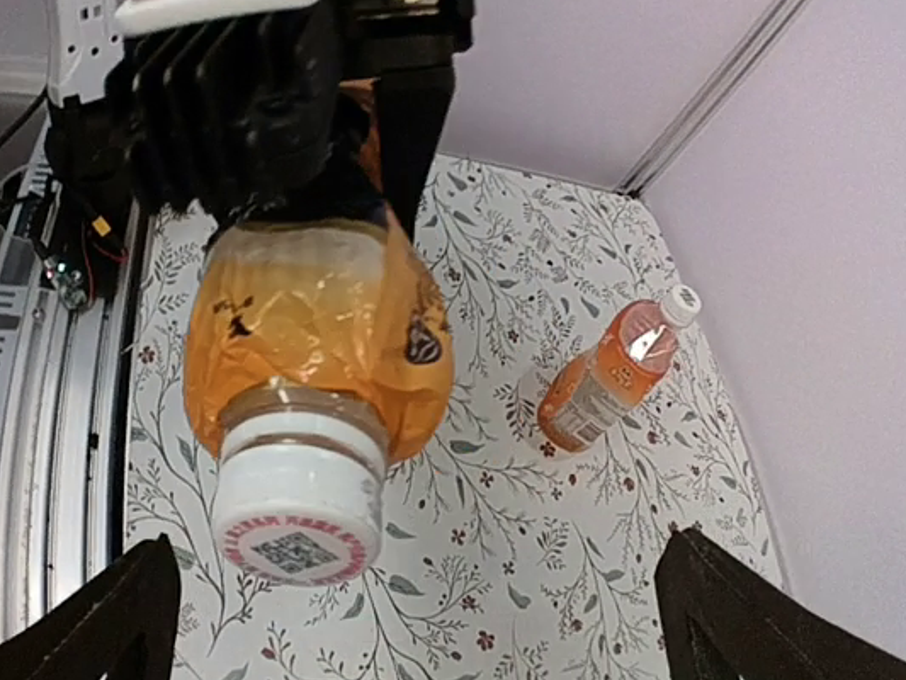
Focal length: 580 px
The Euclidean distance from the gripper fingertips to the white cap at pixel 296,514 is 2.9 centimeters.
The side offset from the fingertips to the bottle at pixel 605,381 works out to 16.0 centimeters to the right.
For the fingertips to be even with the bottle at pixel 605,381, the arm must advance 31.0 centimeters.
